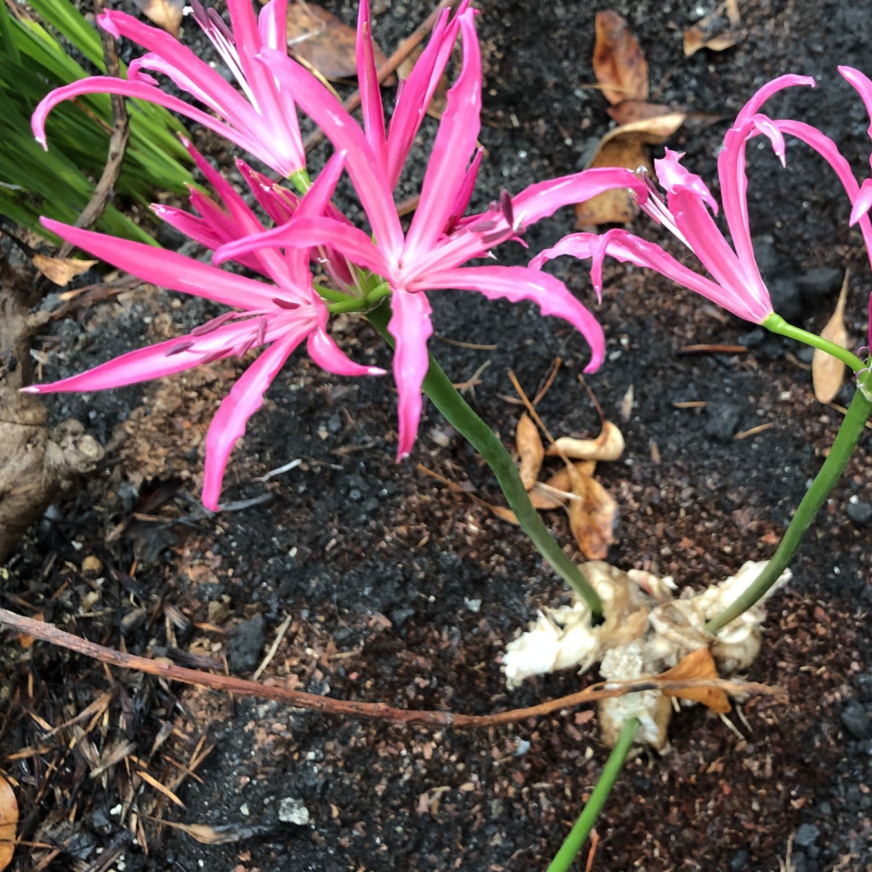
The green flower stem near <496, 465> and pixel <592, 485>: which one is nearer to the camera?
the green flower stem near <496, 465>
Which of these is closer to the viewer: pixel <355, 585> or the flower cluster near <311, 213>?
the flower cluster near <311, 213>
The curled pink petal near <240, 413> vs pixel <259, 508>, which is nearer the lens?
the curled pink petal near <240, 413>
Where along the depth axis is the pink flower near <436, 206>, counting from the camera?
around 29 centimetres
